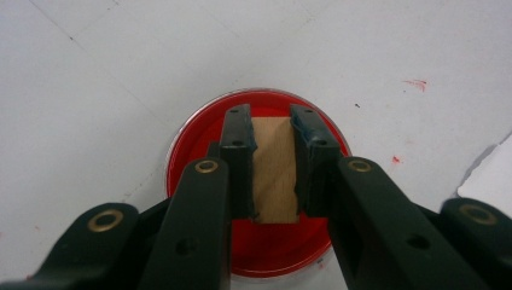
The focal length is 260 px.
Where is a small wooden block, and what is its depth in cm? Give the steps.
Location: (274, 154)
Edges: (271, 118), (276, 223)
Span in pixels = sqrt((276 - 271)**2 + (223 - 118)**2) = 105 px
True span ~ 3.8 cm
Distance from the camera = focal length * true span / span in pixels = 260 * 3.8 / 105 = 9.4 cm
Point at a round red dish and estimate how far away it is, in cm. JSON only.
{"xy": [274, 249], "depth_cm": 10.2}
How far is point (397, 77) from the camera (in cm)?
13.5
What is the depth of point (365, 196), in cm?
6.3
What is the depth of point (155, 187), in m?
0.118
